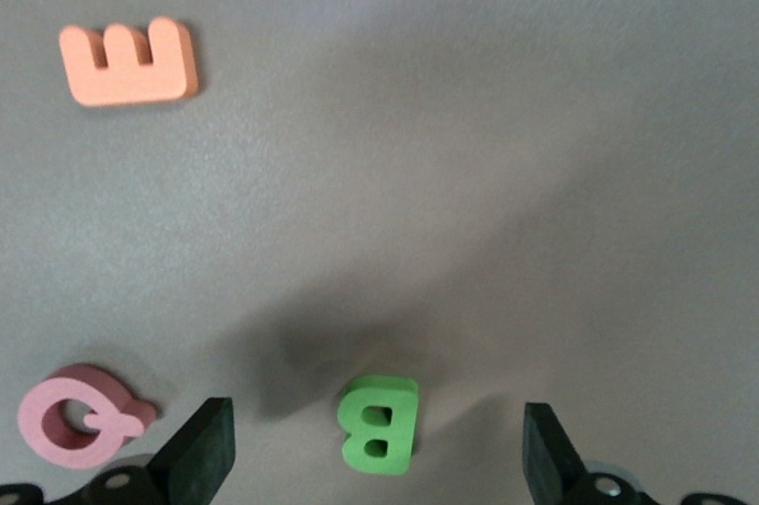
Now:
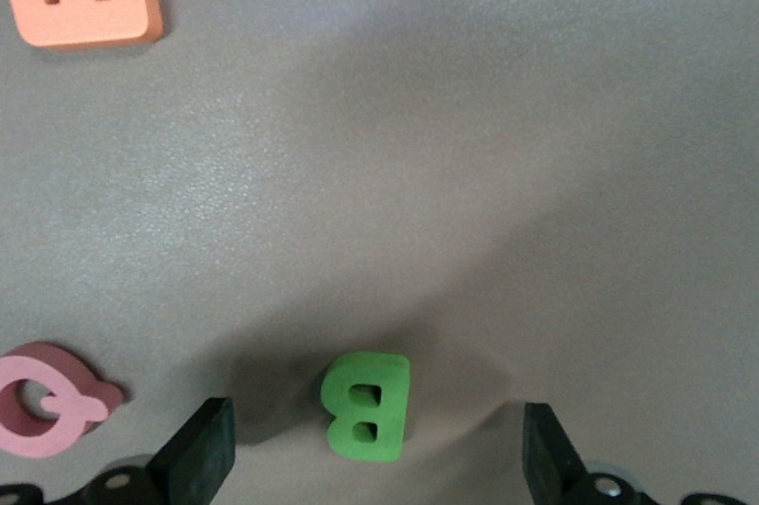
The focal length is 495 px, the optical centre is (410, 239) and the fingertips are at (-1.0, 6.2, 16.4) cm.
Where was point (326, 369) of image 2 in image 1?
[342, 391]
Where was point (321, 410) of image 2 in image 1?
[337, 426]
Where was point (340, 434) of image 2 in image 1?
[354, 450]
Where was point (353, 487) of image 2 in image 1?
[365, 496]
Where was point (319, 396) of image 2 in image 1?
[336, 415]
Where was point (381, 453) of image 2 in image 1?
[391, 467]
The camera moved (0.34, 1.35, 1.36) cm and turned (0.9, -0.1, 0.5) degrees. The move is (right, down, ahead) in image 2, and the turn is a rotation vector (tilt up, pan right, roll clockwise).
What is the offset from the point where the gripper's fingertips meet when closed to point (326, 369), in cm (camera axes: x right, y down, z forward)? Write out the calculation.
Match in image 1: (342, 391)
Lens distortion: small
Without the rotation = (342, 391) rotated by (-0.9, 0.1, -0.5) degrees = (344, 400)
Parallax in y = 400 − 369 = 31 px
Pixels from centre = 400 − 239 = 161 px
Depth = (focal length × move down − pixels from centre × move ahead) ÷ parallax = (495 × 1.35 − 161 × 1.36) ÷ 31 = (668.25 − 218.96) ÷ 31 = 449.29 ÷ 31 = 14.5 cm
Right of the camera = (x − centre x) × depth ÷ focal length = (326 − 410) × 14.5 ÷ 495 = -2.5 cm
Down from the camera = (y − centre y) × depth ÷ focal length = (369 − 239) × 14.5 ÷ 495 = 3.8 cm
Offset = (right, down, depth) − fingertips = (-2.5, 3.8, 14.5) − (-1.0, 6.2, 16.4) = (-1.5, -2.4, -1.9) cm
Between the fingers? no
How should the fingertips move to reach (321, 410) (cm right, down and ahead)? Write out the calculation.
Match in image 1: (337, 426)
Lens distortion: small
Without the rotation = (337, 426) rotated by (-0.9, 0.1, -0.5) degrees = (339, 436)
Parallax in y = 436 − 410 = 26 px
Pixels from centre = 436 − 239 = 197 px
Depth = (focal length × move down − pixels from centre × move ahead) ÷ parallax = (495 × 1.35 − 197 × 1.36) ÷ 26 = (668.25 − 267.92) ÷ 26 = 400.33 ÷ 26 = 15.4 cm
Right of the camera = (x − centre x) × depth ÷ focal length = (321 − 410) × 15.4 ÷ 495 = -2.8 cm
Down from the camera = (y − centre y) × depth ÷ focal length = (410 − 239) × 15.4 ÷ 495 = 5.3 cm
Offset = (right, down, depth) − fingertips = (-2.8, 5.3, 15.4) − (-1.0, 6.2, 16.4) = (-1.8, -0.9, -1.0) cm
Between the fingers? maybe
